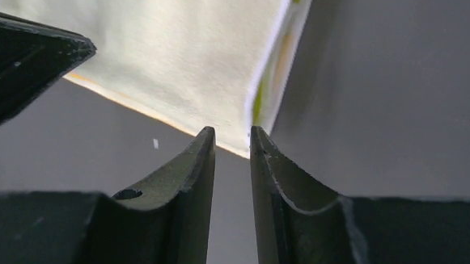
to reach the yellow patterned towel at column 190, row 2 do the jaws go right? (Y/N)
N
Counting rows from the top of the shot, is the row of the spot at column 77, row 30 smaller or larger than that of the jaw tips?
smaller
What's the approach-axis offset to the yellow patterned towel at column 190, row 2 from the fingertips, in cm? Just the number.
9.0
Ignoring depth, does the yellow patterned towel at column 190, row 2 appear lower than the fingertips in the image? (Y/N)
N
